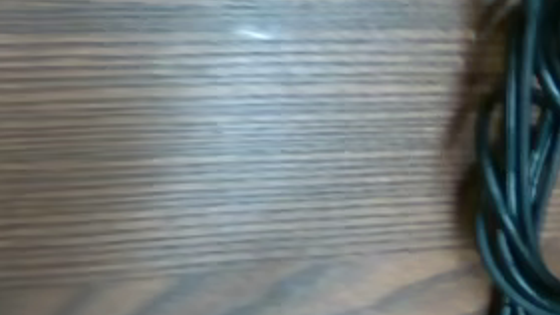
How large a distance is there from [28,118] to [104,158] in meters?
0.027

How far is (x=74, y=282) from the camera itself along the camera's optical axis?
0.215 metres

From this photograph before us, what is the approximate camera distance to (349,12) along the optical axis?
0.228 metres

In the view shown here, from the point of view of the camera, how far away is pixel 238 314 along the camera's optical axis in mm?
227

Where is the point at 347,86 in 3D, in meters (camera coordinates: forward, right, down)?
(0.229, 0.024, -0.025)

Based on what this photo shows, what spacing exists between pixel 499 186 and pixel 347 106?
58mm

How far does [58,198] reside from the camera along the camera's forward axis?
0.696 feet

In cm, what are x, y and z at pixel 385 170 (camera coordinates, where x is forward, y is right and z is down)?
(23.4, 3.8, 0.5)

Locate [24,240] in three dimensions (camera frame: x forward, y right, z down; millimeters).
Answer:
(211, -83, 27)

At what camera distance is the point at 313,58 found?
0.744 ft

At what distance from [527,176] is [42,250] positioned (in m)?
0.162

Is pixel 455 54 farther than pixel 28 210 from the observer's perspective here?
Yes

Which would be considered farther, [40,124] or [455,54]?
[455,54]

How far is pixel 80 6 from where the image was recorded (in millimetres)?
210

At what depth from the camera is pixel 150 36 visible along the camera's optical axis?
0.706 ft

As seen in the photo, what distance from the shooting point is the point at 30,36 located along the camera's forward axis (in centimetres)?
20.8

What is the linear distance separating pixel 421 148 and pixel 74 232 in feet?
0.409

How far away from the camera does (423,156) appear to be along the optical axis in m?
0.237

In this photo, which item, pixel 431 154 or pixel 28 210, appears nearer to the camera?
pixel 28 210

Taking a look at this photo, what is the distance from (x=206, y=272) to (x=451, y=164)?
0.319 feet

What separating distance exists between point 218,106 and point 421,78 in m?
0.074
